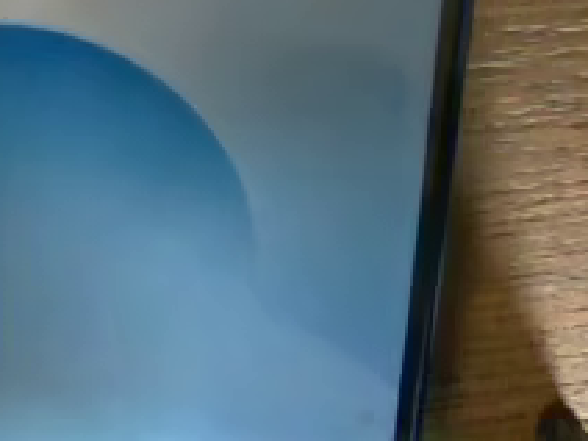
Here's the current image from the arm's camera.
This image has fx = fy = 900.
At what distance from the camera does the surface at <209, 187> appear? Roughly is fine. Tell me briefly.
Answer: About 84 millimeters.
At what distance from the camera does the surface at <564, 37> appear? Roughly is fine. Tell me briefly.
Answer: Looks like 89 millimeters.
Checking: how far is the surface at <428, 173> from my camera right now? Roughly is fine. Tell me briefly.
Answer: 90 millimeters, roughly.
Next, the distance between the surface at <37, 359> and the surface at <564, 37>. Roughly is fine. Tell me briefly.
Answer: 58 millimeters
Distance of the surface at <209, 187> relative to the surface at <428, 173>? Roughly is fine. Tell me briefly.
Answer: Roughly 21 millimeters.
Along the viewing direction, how far away is the surface at <20, 350>? Roughly is fine. Tell me briefly.
Answer: Looks like 86 millimeters.
What is the distance between the camera and the surface at <84, 417>? Roughly is fine. Tell me briefly.
Answer: Maybe 90 millimeters.
